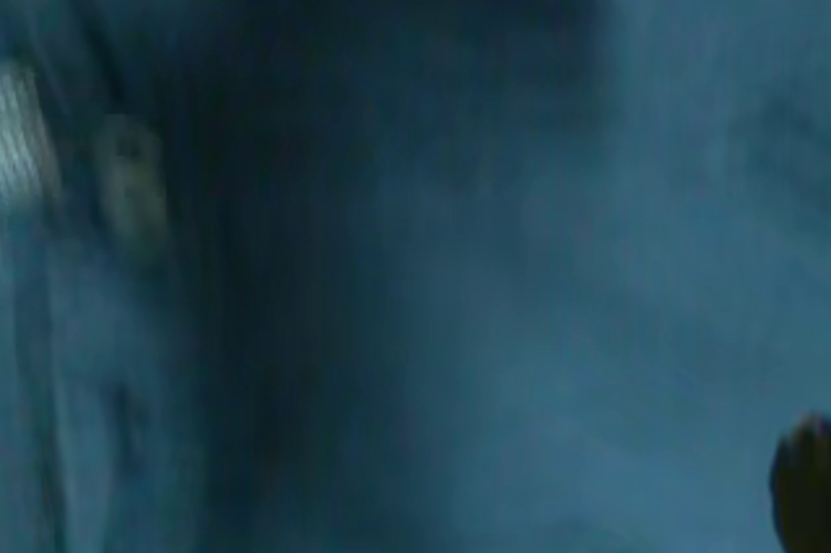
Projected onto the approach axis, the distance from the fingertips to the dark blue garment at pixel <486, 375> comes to 0.124 metres.
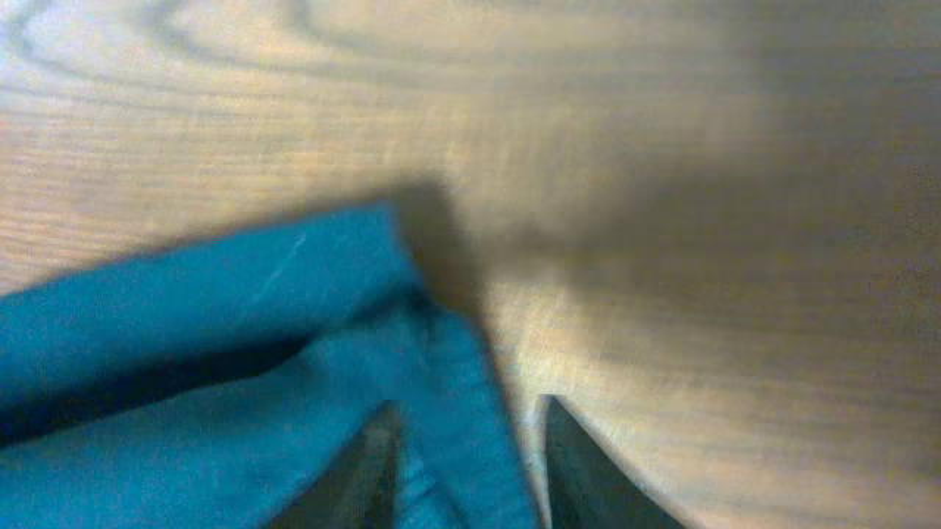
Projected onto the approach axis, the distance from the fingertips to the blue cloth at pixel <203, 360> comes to 0.098 metres.
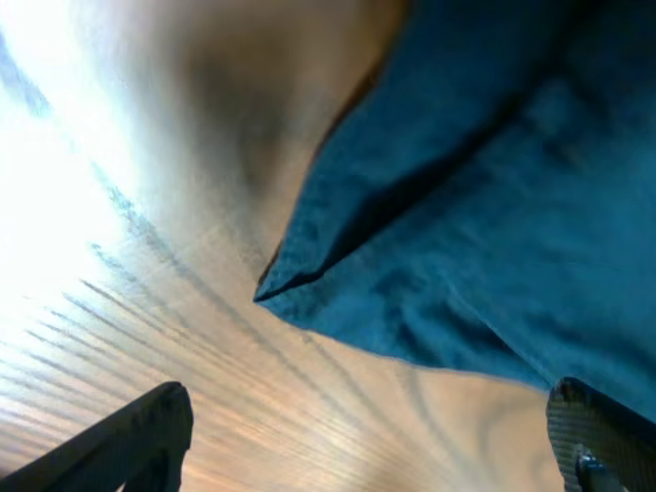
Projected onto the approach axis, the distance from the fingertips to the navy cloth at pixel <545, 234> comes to 0.079 metres.
